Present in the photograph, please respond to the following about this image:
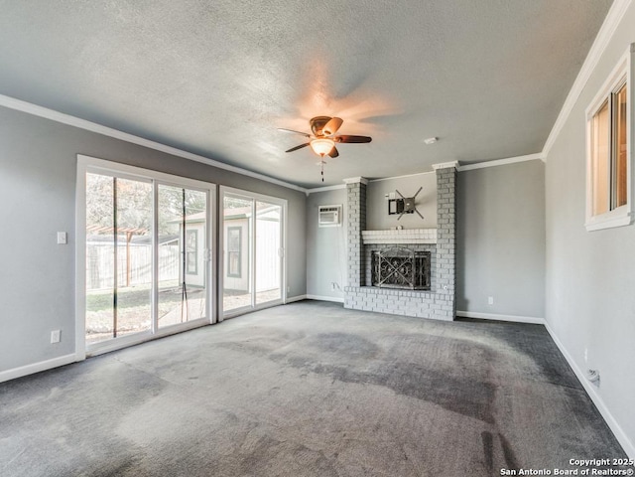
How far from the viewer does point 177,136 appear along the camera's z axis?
400 cm

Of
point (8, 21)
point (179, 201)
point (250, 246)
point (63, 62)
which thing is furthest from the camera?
point (250, 246)

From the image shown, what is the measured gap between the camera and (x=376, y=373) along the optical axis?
10.0 ft

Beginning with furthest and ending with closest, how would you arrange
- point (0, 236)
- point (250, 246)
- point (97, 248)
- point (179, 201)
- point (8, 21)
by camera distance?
point (250, 246)
point (179, 201)
point (97, 248)
point (0, 236)
point (8, 21)

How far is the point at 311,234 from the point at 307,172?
1938mm

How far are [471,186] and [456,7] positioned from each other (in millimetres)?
4050

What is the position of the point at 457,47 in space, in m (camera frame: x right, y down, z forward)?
(1.02, -1.38, 2.22)

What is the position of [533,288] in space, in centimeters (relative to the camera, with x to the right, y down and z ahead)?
(346, 80, 491)

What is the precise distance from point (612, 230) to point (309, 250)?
19.0ft

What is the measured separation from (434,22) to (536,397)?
296 cm

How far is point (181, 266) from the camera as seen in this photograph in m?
4.62

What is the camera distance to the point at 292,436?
205cm

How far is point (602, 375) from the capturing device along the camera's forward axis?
88.3 inches

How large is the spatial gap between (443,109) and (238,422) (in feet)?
11.3

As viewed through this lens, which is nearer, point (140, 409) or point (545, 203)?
point (140, 409)

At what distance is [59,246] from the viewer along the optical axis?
130 inches

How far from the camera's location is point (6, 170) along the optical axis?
2959 mm

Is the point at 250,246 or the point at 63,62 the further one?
the point at 250,246

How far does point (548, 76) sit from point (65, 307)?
5207 millimetres

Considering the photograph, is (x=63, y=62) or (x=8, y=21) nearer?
(x=8, y=21)

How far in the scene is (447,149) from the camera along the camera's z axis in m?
4.54

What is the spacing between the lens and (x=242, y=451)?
1.91 metres

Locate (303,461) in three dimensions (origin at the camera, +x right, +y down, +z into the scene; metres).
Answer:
(-0.08, 1.32, 1.81)
